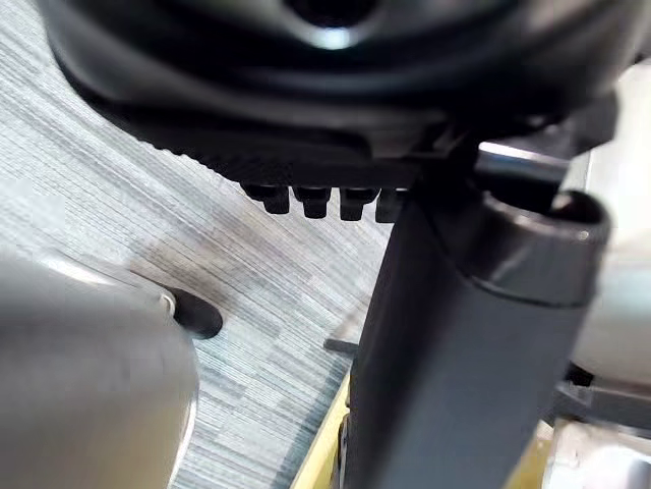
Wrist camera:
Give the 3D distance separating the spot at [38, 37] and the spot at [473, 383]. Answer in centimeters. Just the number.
74
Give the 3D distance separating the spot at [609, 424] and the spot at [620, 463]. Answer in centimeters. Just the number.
3
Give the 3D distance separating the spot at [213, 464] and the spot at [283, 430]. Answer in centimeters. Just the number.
13
